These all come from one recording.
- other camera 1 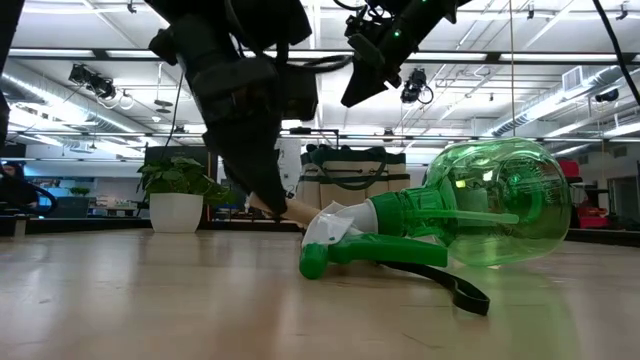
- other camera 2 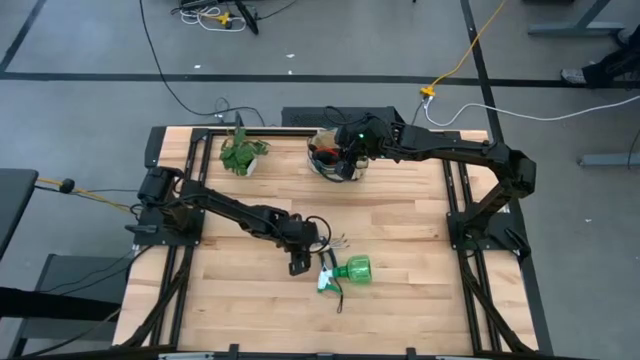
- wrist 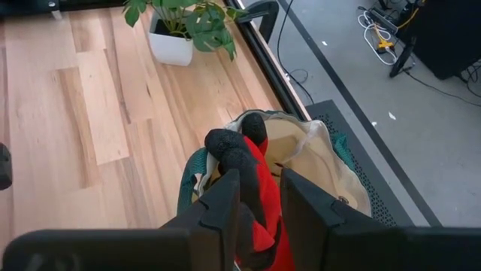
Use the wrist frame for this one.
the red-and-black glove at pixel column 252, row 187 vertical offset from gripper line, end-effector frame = 44 mm down.
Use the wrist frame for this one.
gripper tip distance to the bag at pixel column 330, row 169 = 159 mm.
